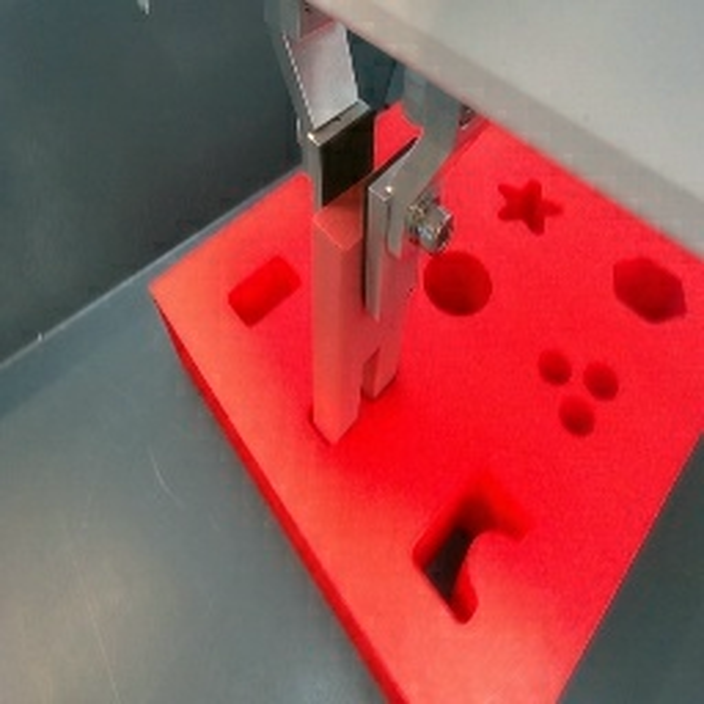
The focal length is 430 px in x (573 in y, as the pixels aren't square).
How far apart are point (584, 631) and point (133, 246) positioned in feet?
1.038

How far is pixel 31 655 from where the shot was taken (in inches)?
7.94

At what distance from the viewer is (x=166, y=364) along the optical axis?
0.277 meters

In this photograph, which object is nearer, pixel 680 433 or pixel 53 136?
pixel 680 433

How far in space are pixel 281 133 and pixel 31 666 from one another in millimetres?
303

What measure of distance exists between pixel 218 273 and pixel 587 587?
0.661 feet

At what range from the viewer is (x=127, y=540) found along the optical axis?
225 mm

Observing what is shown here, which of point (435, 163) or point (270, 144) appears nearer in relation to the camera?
point (435, 163)

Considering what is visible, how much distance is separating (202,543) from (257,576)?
0.033m

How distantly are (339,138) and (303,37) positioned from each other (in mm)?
23

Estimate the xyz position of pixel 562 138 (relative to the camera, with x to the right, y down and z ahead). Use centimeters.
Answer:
(3.5, -2.6, 6.9)

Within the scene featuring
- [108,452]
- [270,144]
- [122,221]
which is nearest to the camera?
[108,452]

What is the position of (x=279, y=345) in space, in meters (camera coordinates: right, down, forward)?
(-0.032, -0.002, 0.211)

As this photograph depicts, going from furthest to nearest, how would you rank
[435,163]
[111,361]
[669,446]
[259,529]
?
[111,361] > [259,529] > [669,446] > [435,163]

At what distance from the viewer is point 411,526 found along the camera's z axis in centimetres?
16.9

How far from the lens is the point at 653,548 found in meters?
0.209

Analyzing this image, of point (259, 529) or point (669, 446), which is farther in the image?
point (259, 529)

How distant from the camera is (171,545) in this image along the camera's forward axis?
0.222 m

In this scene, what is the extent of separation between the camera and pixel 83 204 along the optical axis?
0.932 feet

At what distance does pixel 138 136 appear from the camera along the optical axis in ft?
0.954

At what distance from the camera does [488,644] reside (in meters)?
0.149

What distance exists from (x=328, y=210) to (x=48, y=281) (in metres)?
0.247

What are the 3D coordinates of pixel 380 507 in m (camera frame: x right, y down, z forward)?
(0.015, 0.047, 0.173)
